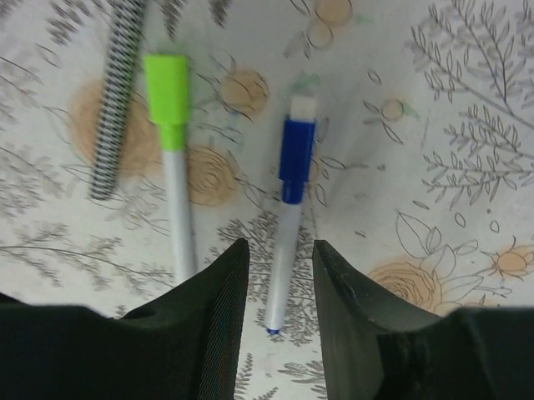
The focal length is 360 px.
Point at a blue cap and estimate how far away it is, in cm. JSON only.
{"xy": [298, 139], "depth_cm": 13.2}
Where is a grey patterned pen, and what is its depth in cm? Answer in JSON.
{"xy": [103, 164], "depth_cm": 14.9}
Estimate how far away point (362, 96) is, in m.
0.137
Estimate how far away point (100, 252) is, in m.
0.174
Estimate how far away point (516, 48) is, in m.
0.128
